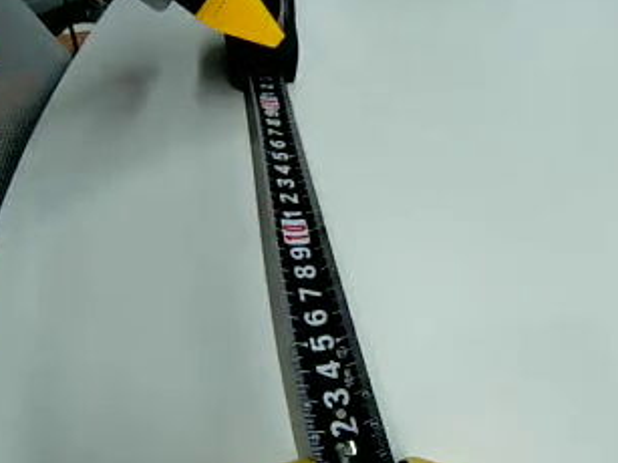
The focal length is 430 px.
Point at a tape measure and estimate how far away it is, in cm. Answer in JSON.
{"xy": [319, 343], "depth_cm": 13.9}
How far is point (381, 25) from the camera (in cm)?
31.3
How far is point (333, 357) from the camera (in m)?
0.135
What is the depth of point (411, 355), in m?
0.151
